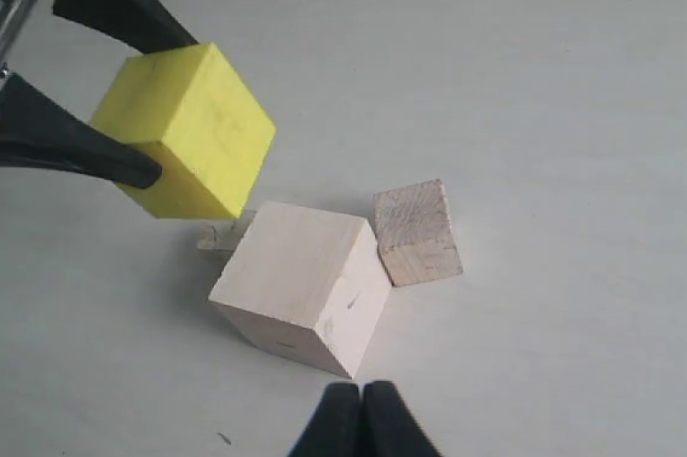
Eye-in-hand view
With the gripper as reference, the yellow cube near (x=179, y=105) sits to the left.
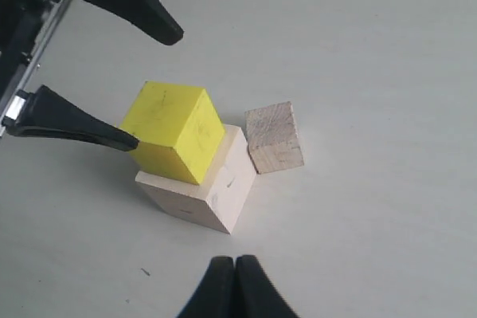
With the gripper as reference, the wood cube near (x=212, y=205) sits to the left.
